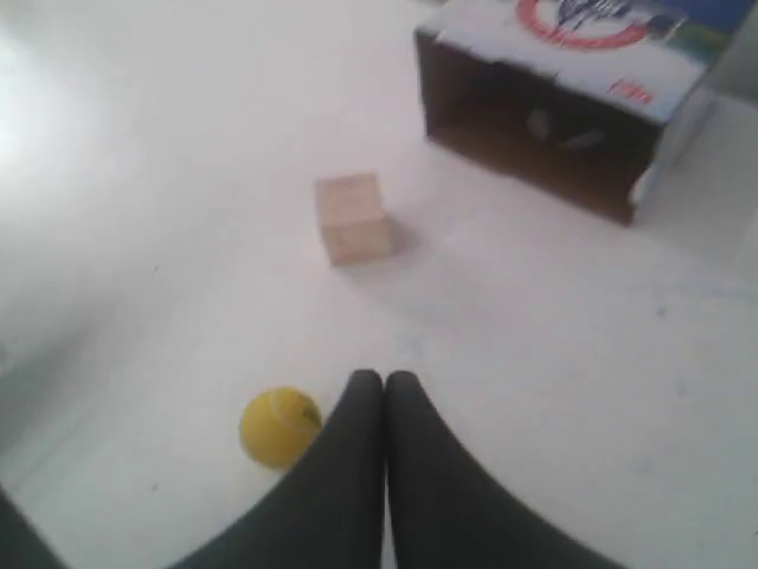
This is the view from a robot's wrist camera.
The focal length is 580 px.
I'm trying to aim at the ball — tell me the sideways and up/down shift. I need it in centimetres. 7.1 to the left; 18.9 down
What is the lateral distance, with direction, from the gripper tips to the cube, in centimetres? 1.7 to the left
